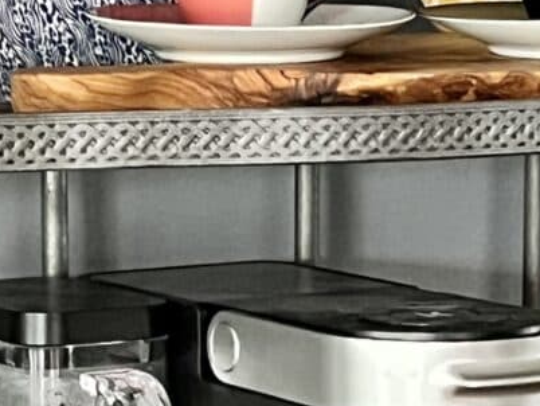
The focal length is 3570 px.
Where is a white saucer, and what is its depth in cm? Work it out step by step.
Position in the image: (250, 39)
Opposite edges: (101, 28), (413, 18)
Size in the image = √((413 − 101)² + (28 − 18)²) = 312 px
Actual size ≈ 13.6 cm
Depth = focal length × actual size / size in the image = 3570 × 13.6 / 312 = 155.6 cm
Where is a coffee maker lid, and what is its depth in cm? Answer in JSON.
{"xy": [341, 301], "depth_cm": 159.2}
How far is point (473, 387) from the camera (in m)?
1.52
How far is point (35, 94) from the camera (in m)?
1.53
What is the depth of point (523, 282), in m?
1.89
